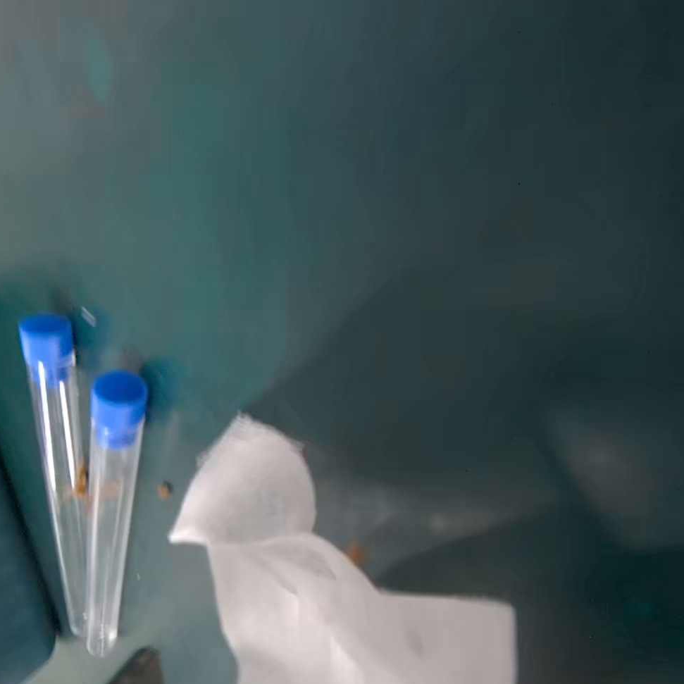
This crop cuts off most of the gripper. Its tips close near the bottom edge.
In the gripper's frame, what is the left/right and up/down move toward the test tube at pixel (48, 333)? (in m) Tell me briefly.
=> You'd move 0.086m to the left and 0.037m up.
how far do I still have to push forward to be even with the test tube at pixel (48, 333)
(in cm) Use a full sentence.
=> In the gripper's forward direction, the gap from the tips to the test tube at pixel (48, 333) measures 9.0cm.
